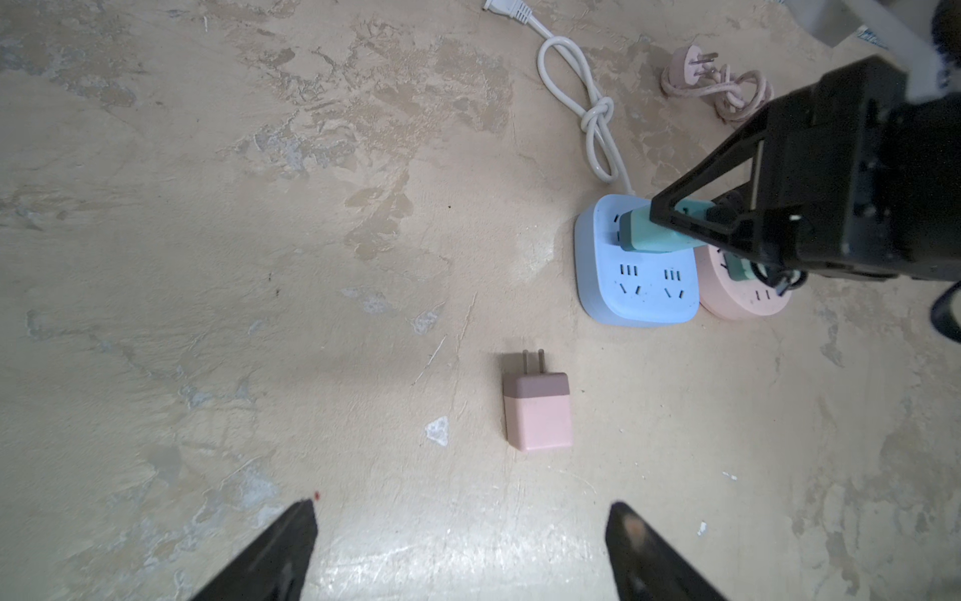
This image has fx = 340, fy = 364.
Which half of the frame is the better place to drop a tool that must not touch the teal plug located at 644,234, right or left?
A) left B) right
A
In a horizontally flipped copy of this image, which side of the pink charger located at 538,417 would the round pink socket located at 748,307 be on, left or right?
A) left B) right
A
Sweeping a vertical line from the image's left edge toward its right, would it reach the round pink socket located at 748,307 before the pink charger located at 538,417?
A) yes B) no
B
Which side edge, left or right, could the teal plug located at 644,234 reach only after the longer sideways trip?
A) right B) left
B
If the items were listed from top to bottom as they appear in the image, would the round pink socket located at 748,307 come before the pink charger located at 538,417?
A) yes B) no
A
